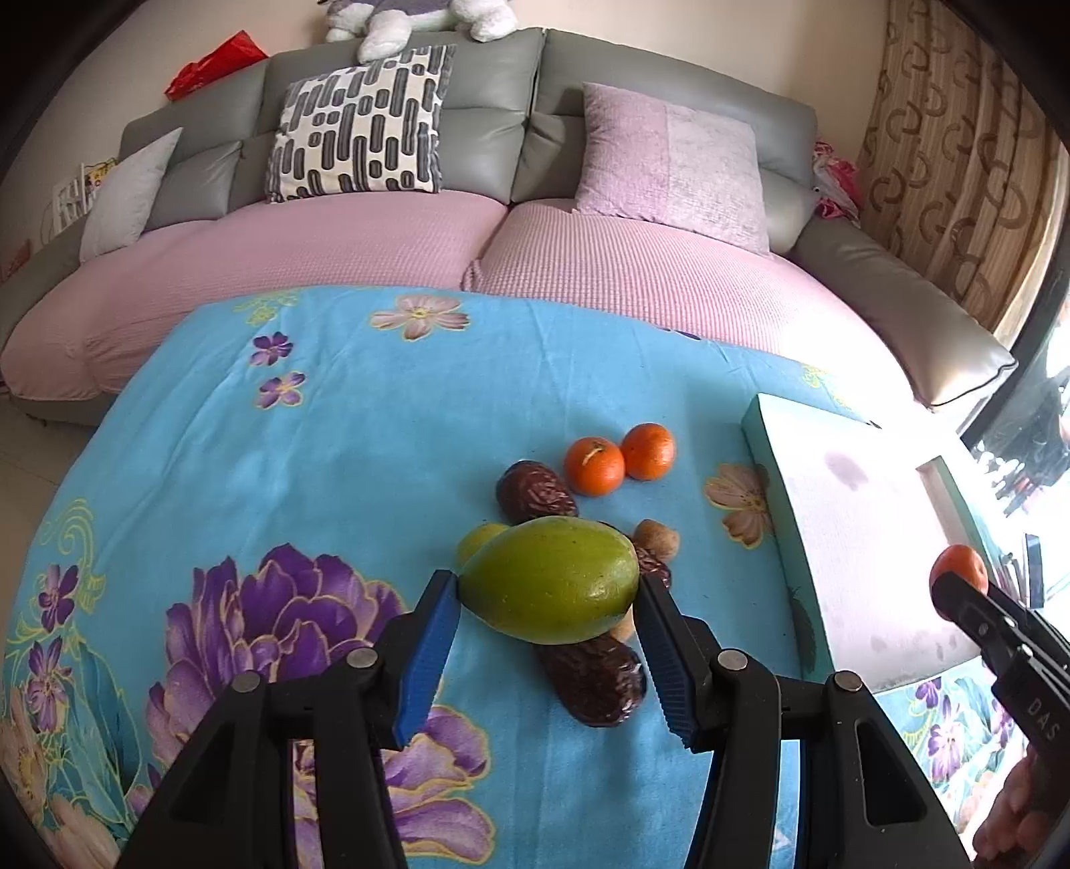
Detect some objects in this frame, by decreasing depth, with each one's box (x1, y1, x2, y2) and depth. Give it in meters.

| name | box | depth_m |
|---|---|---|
| pink pillow | [574, 83, 769, 255] | 0.581 |
| brown nut | [496, 460, 578, 525] | 0.208 |
| brown nut | [632, 519, 680, 564] | 0.206 |
| brown nut | [633, 540, 672, 590] | 0.194 |
| brown nut | [608, 607, 635, 643] | 0.172 |
| brown nut | [534, 634, 647, 727] | 0.145 |

